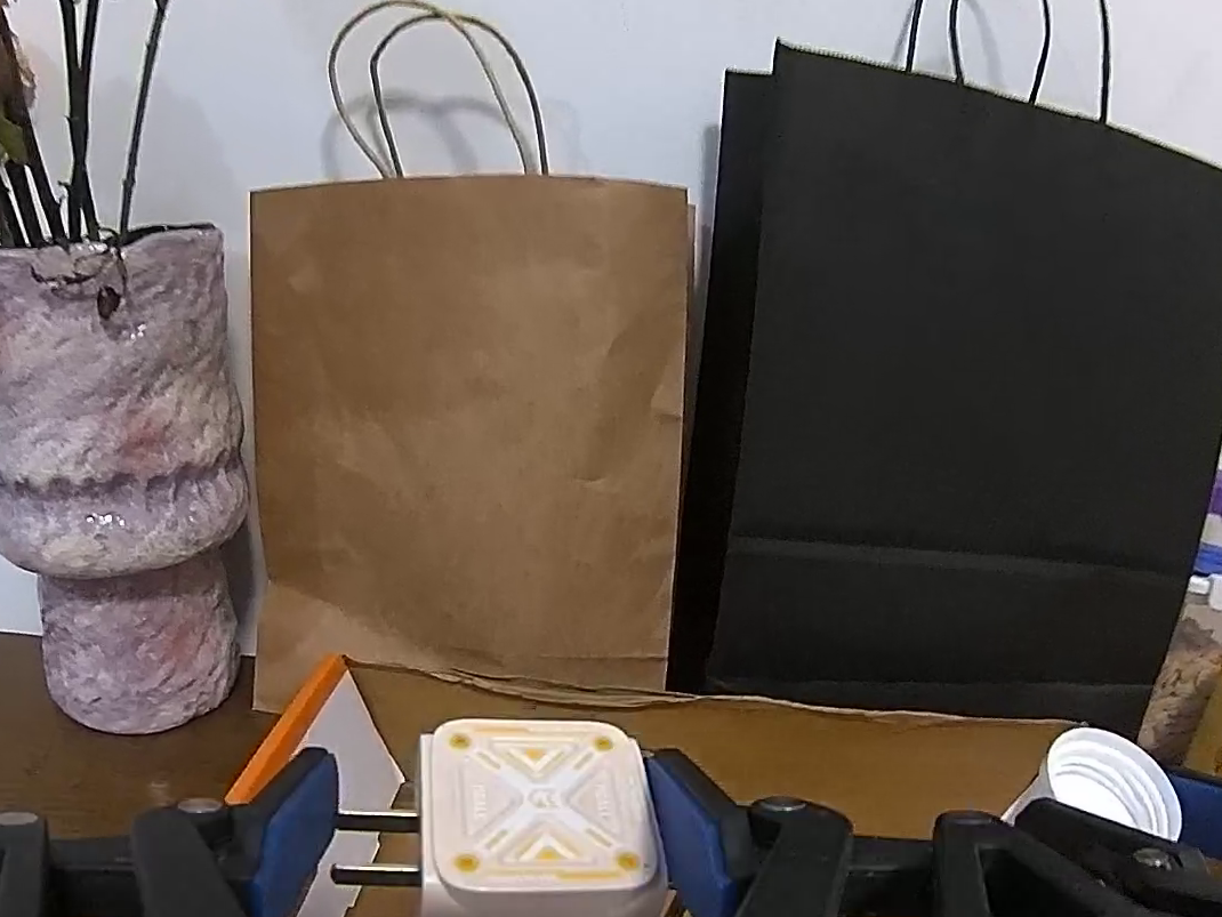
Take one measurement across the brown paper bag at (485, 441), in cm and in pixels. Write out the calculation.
Physical span ≈ 20.4 cm
Opposite edges: (255, 443), (683, 440)
Span in the image = √((683 − 255)² + (443 − 440)²) = 428 px
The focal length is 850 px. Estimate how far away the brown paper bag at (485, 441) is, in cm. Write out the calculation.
Depth = focal length × physical span / span in the image = 850 × 20.4 / 428 = 40.5 cm
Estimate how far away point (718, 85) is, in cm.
36.2
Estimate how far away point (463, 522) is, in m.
0.383
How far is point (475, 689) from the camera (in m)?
0.346
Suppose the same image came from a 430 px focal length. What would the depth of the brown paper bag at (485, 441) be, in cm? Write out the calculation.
Depth = focal length × physical span / span in the image = 430 × 20.4 / 428 = 20.5 cm
